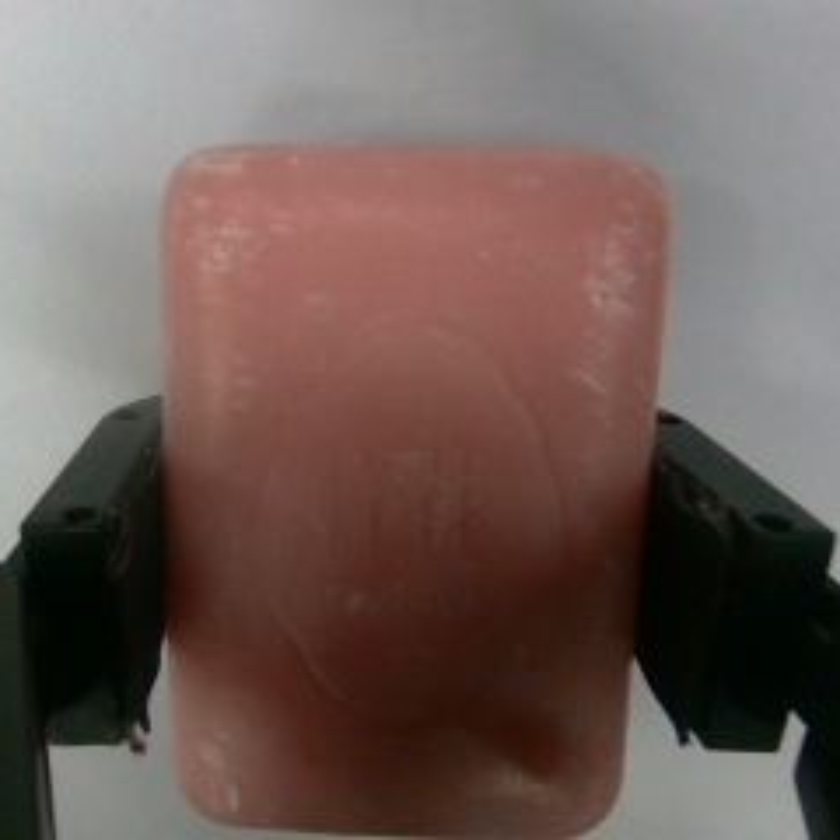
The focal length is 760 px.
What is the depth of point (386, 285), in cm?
7.3
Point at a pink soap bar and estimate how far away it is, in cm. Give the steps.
Location: (411, 288)
Edges: (169, 491), (645, 491)
Size in pixels = 645 - 169 = 476 px
Physical size ≈ 4.9 cm
Distance = focal length × physical size / size in pixels = 760 × 4.9 / 476 = 7.8 cm
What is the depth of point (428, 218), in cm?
7.3
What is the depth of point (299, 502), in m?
0.076
